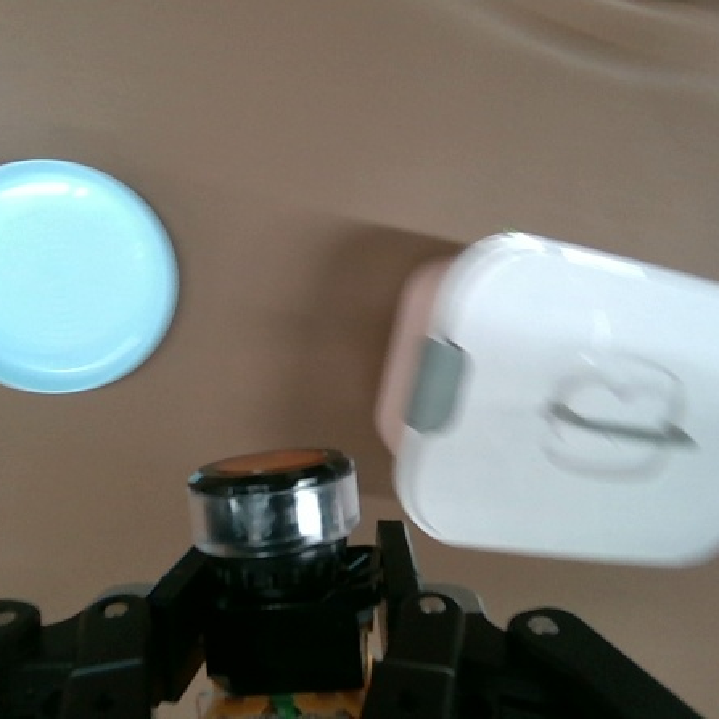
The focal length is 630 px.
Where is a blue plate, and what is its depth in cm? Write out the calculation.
Position in the image: (47, 275)
Opposite edges: (47, 160), (47, 393)
Span in the image = 393 − 160 = 233 px
True span ≈ 18.6 cm
Distance = focal length × true span / span in the image = 630 × 18.6 / 233 = 50.3 cm
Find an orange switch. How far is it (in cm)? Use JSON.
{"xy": [274, 546], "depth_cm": 11.9}
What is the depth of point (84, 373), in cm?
51.9
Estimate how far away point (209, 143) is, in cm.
51.9
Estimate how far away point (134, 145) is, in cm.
50.5
